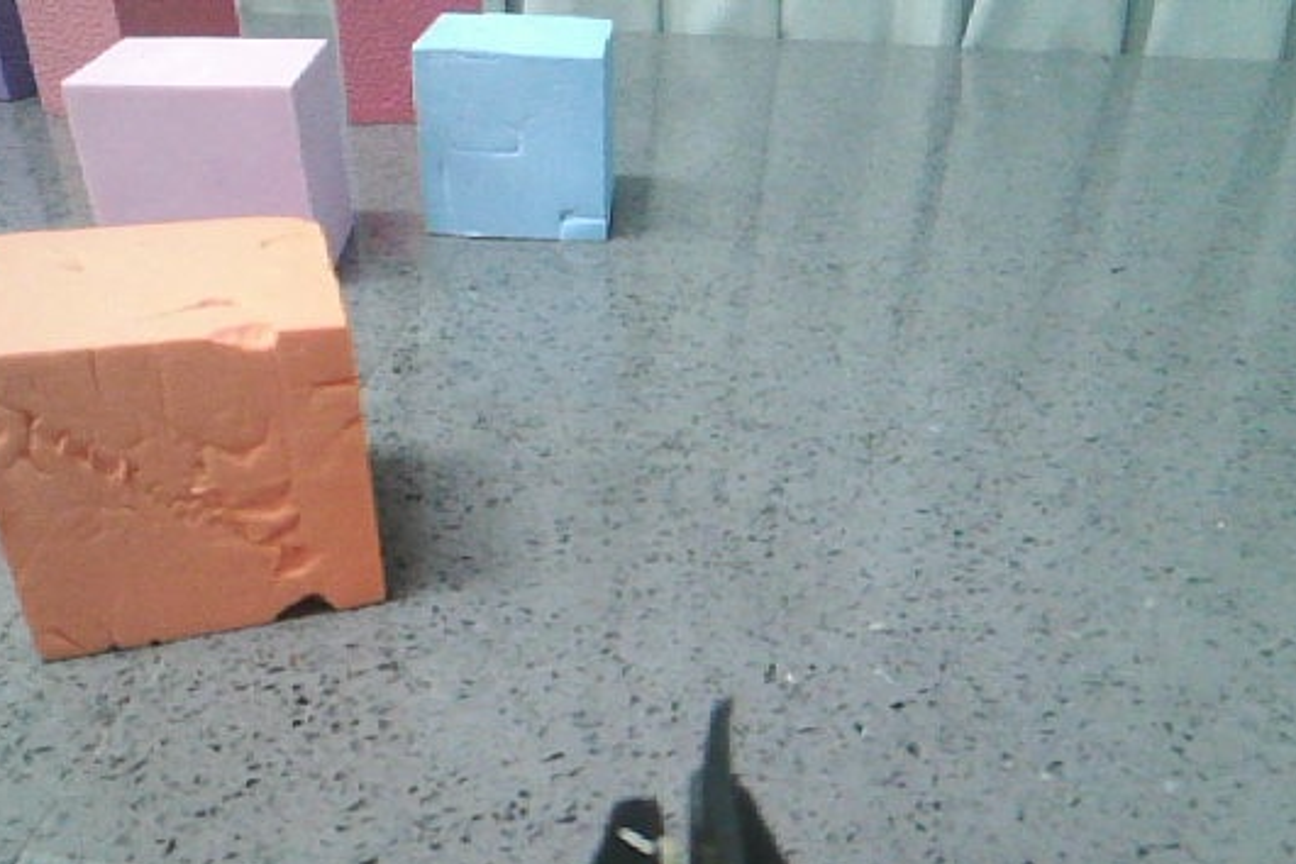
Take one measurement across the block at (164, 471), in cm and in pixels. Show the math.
Actual span ≈ 8.0 cm
Edges: (124, 227), (191, 632)
Span in pixels = √((191 - 124)² + (632 - 227)²) = 411 px
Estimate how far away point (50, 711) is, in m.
0.211
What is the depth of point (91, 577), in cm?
21.4
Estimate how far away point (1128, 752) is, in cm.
20.8
